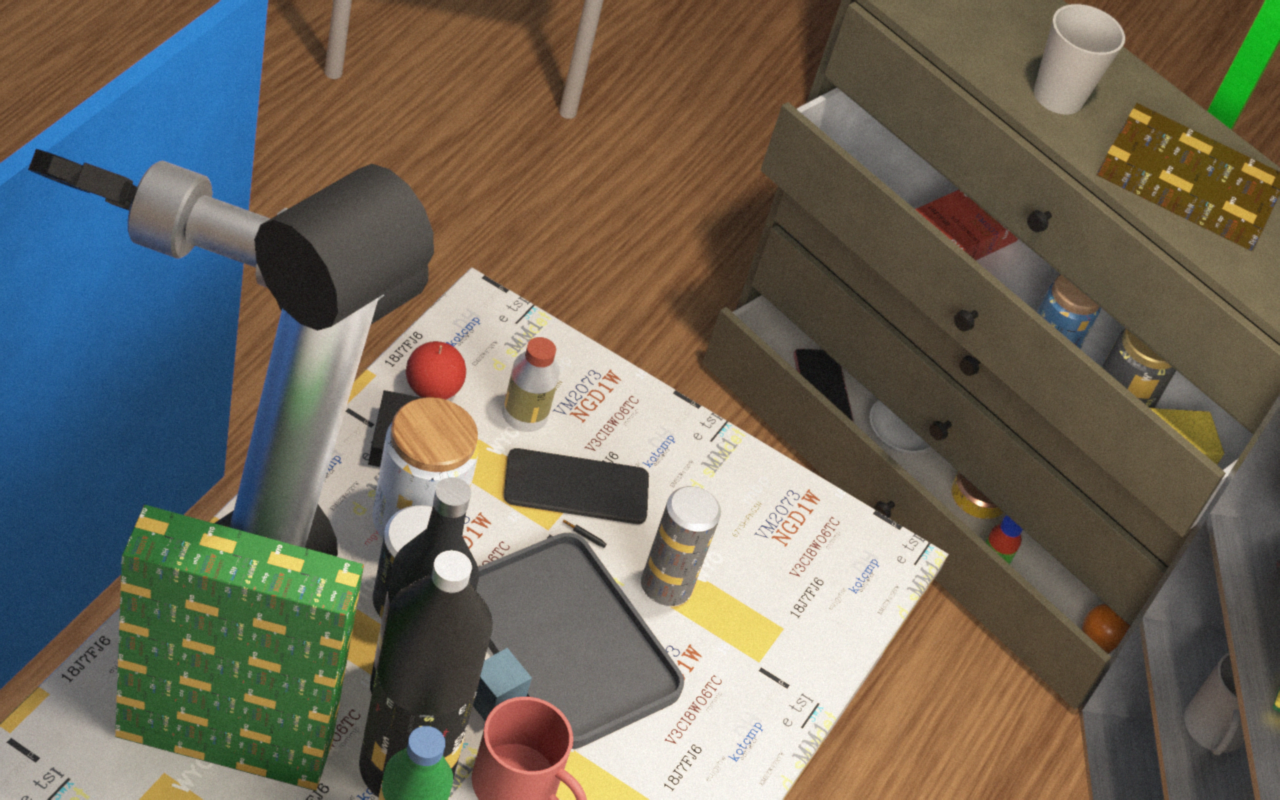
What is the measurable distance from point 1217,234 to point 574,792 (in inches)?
45.19

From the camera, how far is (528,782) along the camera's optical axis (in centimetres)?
195.1

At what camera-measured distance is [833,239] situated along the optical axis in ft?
9.926

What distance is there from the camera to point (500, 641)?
6.946 ft

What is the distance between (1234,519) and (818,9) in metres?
1.528

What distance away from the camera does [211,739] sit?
194.6 centimetres

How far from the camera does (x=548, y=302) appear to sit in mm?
3305

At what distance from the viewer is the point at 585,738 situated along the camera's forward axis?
2.053 m

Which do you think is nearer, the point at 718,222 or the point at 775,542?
the point at 775,542

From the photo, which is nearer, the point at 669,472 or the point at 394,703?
the point at 394,703

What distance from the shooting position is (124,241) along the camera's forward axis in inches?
93.24

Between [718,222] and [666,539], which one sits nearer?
[666,539]

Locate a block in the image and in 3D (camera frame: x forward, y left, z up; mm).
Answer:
[500,682], at (2031, 128, -259)

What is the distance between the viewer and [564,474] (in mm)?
2258

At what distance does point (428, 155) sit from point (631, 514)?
1351 millimetres

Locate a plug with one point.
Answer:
[586,534]

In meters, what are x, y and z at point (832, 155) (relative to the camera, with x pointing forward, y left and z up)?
(2.838, -0.247, 0.313)

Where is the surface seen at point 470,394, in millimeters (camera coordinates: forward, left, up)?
(2312, 177, 6)

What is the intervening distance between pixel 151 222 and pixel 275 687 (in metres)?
0.404
